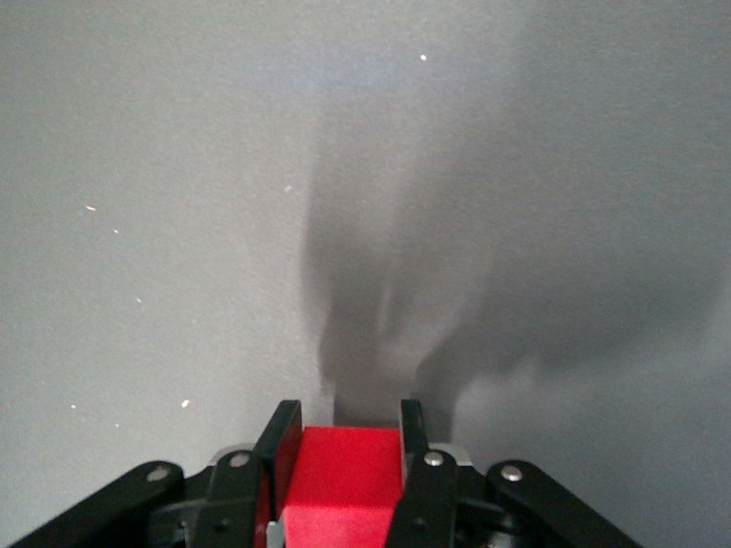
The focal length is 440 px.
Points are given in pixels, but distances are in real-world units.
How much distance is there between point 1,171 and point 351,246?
0.143 m

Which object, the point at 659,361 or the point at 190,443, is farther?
the point at 190,443

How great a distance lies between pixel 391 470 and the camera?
0.136 m

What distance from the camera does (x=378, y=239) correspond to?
15.5 cm

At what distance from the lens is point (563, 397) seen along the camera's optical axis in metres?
0.160

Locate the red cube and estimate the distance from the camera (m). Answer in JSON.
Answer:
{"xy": [344, 473], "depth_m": 0.135}

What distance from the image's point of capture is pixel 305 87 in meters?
0.145

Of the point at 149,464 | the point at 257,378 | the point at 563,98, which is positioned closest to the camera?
the point at 149,464

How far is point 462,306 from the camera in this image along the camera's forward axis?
156 mm

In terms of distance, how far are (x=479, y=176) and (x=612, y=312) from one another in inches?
2.55

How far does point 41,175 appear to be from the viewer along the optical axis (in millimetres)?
170

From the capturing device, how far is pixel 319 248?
0.524 ft

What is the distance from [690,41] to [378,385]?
0.482 ft

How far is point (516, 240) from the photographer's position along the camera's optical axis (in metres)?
0.147

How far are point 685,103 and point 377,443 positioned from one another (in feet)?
0.461

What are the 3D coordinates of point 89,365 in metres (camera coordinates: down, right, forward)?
(0.040, -0.123, 0.192)

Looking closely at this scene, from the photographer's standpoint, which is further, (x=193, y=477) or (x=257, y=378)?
(x=257, y=378)

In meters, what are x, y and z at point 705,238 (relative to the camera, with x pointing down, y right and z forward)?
(-0.012, 0.106, 0.138)
